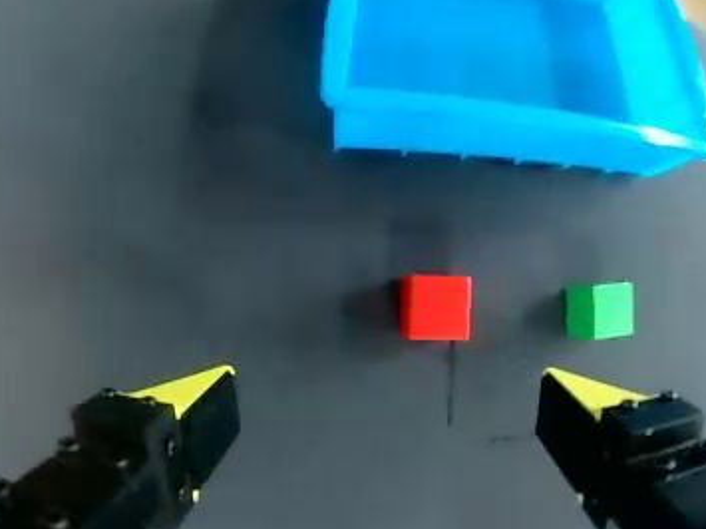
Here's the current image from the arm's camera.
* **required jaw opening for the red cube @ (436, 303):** 3.2 centimeters
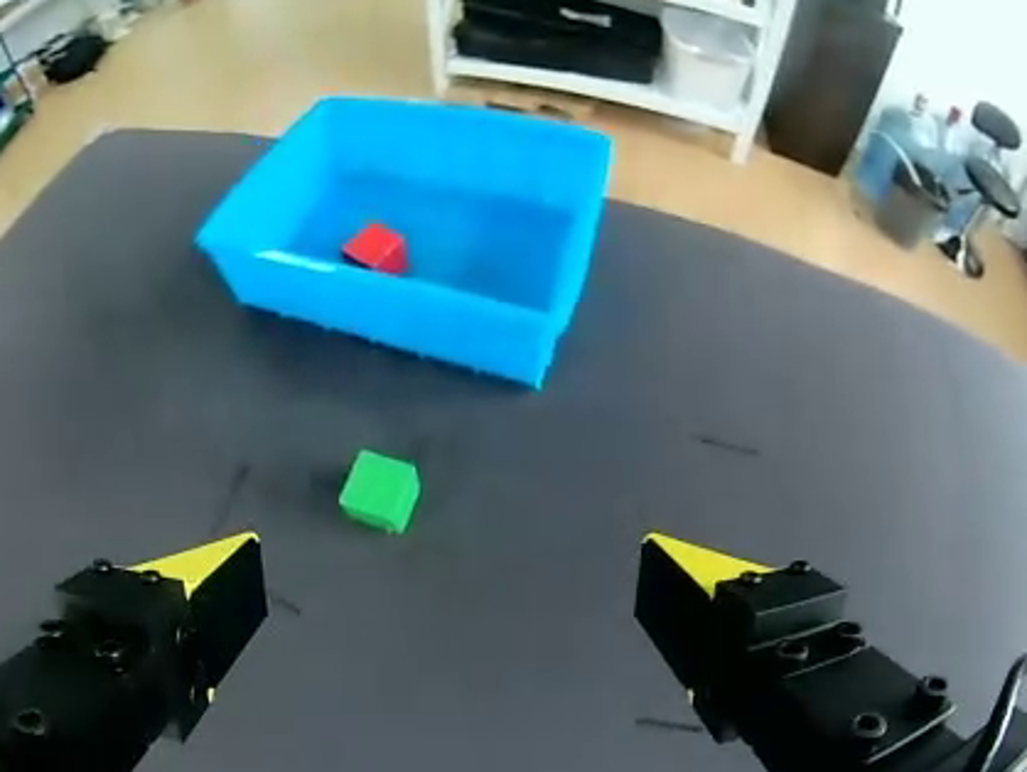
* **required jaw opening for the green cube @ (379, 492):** 3.3 centimeters
